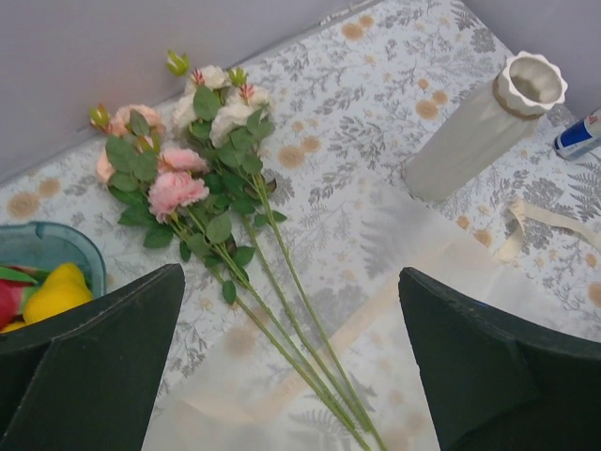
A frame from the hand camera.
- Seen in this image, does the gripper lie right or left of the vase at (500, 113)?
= left
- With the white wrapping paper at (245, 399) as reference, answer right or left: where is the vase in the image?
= right
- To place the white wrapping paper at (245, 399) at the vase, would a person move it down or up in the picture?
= up
